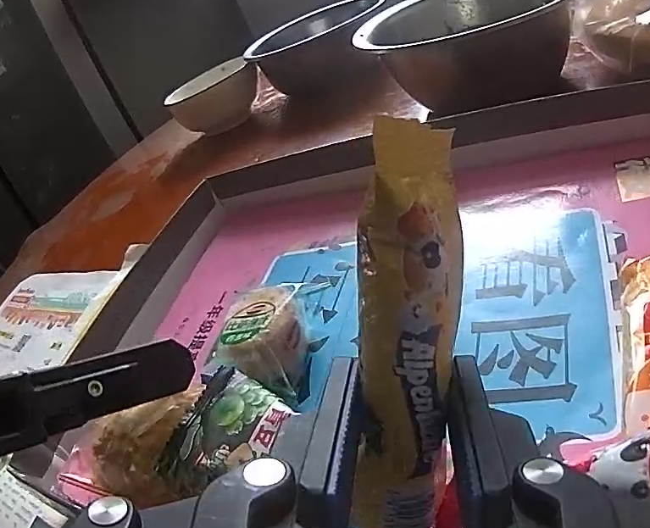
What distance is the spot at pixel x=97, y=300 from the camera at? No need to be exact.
14 in

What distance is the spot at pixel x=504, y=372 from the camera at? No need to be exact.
7 in

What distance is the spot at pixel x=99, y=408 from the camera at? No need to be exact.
6 in

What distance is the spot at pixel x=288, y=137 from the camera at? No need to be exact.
18 in

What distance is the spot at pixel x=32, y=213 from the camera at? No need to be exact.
48 in

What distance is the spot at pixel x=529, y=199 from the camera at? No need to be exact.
9 in

